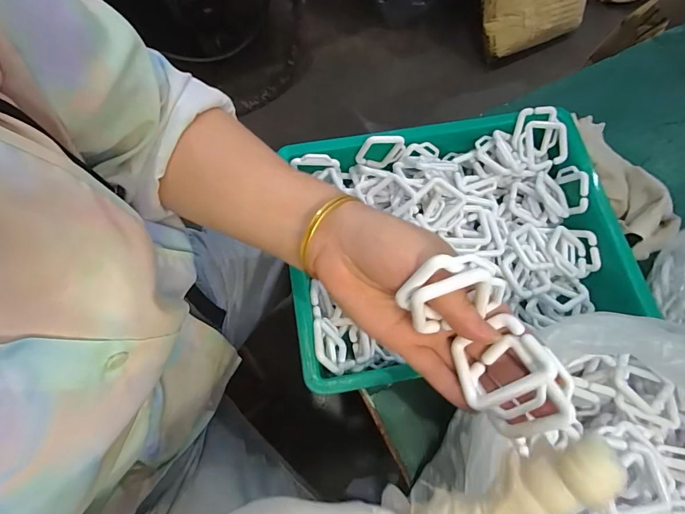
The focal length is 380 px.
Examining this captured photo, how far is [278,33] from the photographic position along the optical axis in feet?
4.946

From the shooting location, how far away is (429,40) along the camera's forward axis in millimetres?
1657

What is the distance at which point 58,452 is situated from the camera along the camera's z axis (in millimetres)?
187

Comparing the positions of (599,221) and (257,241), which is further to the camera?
(599,221)

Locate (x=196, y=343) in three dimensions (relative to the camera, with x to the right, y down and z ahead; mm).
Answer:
(-145, 86, 379)

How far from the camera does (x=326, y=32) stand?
69.29 inches

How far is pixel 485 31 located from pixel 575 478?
1.771m

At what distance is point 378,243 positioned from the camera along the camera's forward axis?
0.732 feet

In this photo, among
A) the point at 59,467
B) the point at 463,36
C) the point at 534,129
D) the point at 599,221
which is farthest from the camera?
the point at 463,36

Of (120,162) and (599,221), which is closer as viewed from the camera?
(120,162)

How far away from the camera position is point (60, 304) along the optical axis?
7.37 inches

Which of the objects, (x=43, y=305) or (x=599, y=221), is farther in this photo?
(x=599, y=221)

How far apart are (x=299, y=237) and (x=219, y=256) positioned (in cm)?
35.1

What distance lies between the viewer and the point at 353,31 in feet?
5.678

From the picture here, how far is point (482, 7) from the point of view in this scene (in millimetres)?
1497

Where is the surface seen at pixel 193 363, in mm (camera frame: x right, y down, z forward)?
(-150, 107, 383)

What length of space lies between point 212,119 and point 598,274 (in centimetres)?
41.3

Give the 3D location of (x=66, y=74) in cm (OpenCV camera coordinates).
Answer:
(-14.3, -9.5, 19.9)

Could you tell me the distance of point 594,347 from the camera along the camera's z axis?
0.285 m

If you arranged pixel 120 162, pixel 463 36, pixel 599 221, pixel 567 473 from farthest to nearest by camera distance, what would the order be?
pixel 463 36
pixel 599 221
pixel 120 162
pixel 567 473

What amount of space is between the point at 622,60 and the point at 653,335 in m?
0.530

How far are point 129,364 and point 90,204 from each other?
93 mm

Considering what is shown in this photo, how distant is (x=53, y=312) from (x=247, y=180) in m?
0.141
